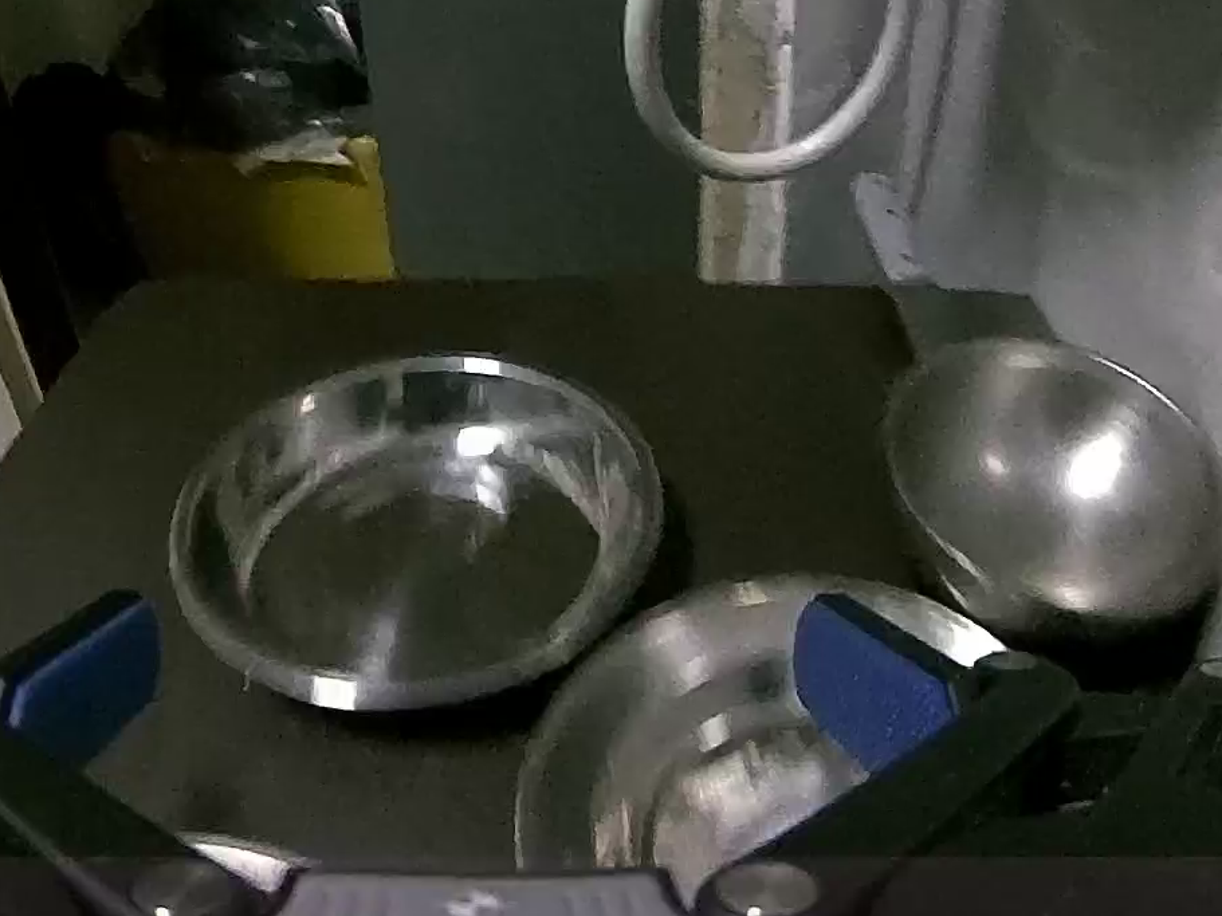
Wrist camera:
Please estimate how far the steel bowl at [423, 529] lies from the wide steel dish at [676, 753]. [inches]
~5.0 in
